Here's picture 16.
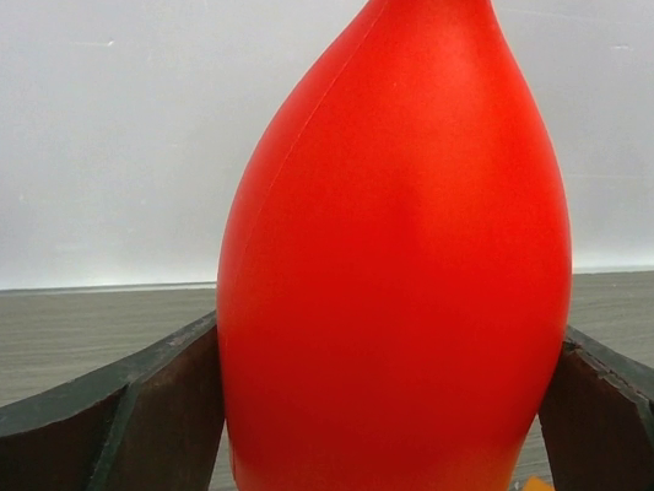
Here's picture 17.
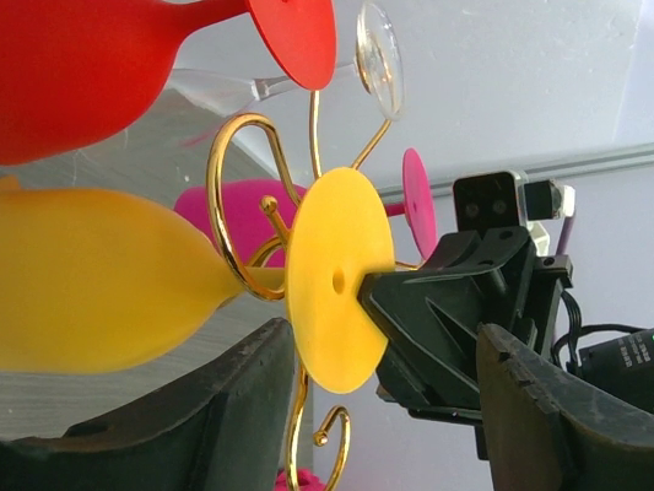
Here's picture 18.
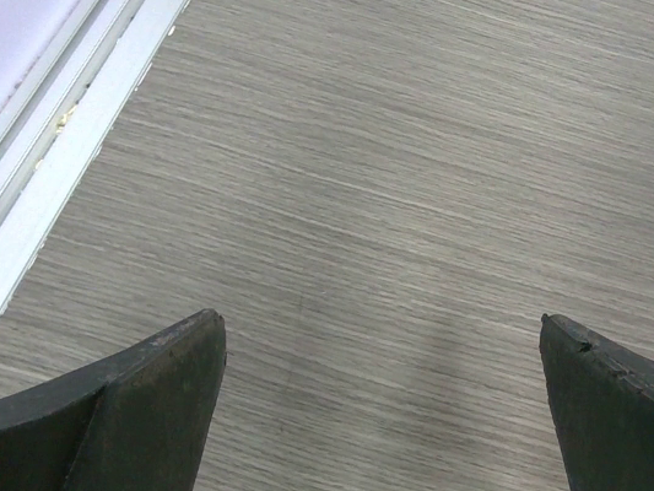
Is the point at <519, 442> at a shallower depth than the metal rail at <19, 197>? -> Yes.
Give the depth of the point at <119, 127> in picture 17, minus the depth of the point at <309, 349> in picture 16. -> 161 mm.
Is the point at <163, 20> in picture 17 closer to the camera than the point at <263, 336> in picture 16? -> No.
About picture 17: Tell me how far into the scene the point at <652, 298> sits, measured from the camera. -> ~802 mm.
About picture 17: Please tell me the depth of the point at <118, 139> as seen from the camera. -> ~602 mm.
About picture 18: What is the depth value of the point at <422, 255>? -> ~243 mm.
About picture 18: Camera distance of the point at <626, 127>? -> ~274 mm.
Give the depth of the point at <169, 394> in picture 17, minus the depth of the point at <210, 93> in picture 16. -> -308 mm.
